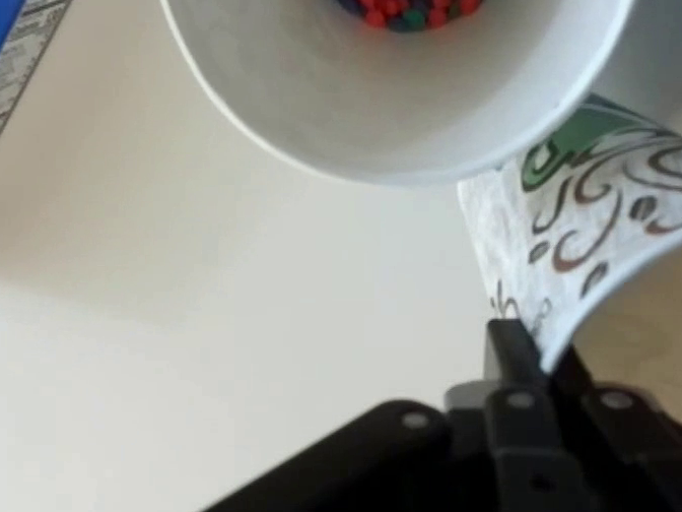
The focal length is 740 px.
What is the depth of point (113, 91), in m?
0.259
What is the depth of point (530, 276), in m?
0.162
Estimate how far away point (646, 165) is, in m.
0.154
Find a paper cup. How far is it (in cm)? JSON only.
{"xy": [378, 106], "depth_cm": 18.0}
